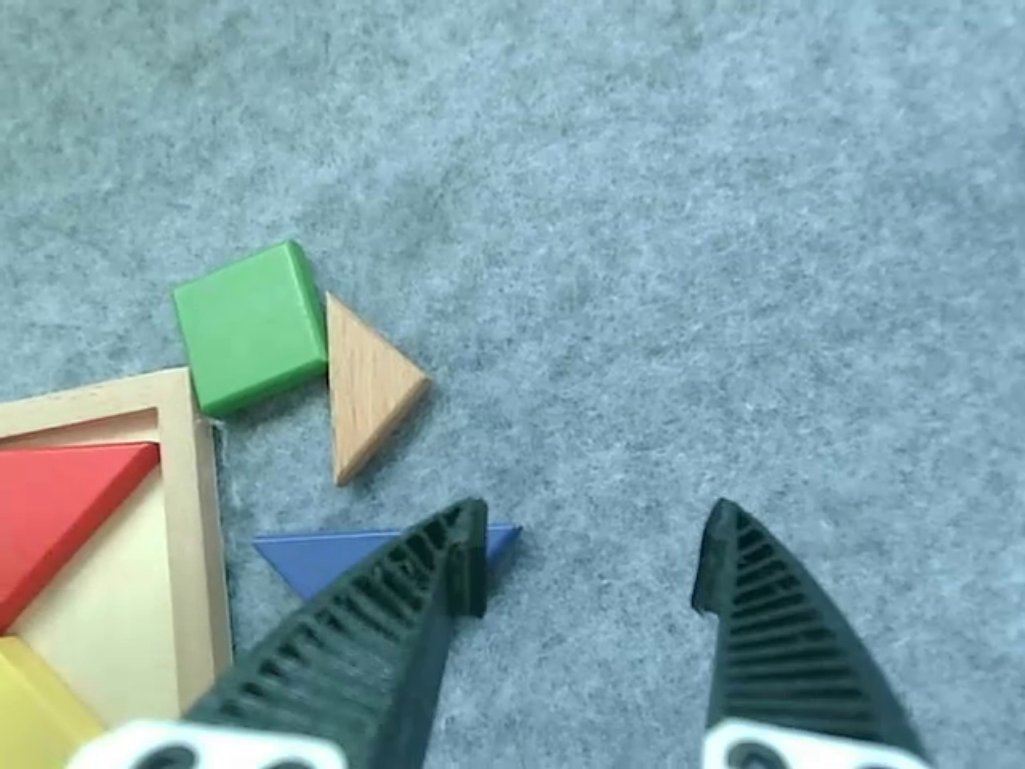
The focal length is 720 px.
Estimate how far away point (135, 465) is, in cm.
18.3
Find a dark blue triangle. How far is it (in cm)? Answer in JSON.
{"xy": [321, 558], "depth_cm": 17.2}
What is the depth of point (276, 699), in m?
0.08
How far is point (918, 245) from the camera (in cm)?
16.7
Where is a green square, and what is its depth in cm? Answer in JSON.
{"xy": [249, 324], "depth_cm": 18.4}
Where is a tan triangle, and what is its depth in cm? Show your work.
Pixel: (369, 385)
Edge pixels: (330, 389), (430, 385)
Apparent size = √((430 − 330)² + (389 − 385)²) = 100 px
Real size ≈ 2.4 cm
Depth = focal length × real size / apparent size = 720 × 2.4 / 100 = 17.3 cm
